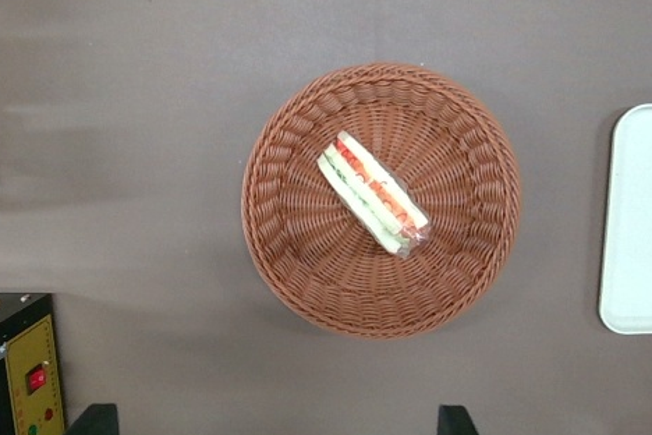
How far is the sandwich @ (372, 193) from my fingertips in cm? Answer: 37.9 cm
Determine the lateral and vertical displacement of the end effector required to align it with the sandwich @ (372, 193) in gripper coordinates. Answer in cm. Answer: right: 6.3 cm, then up: 3.7 cm
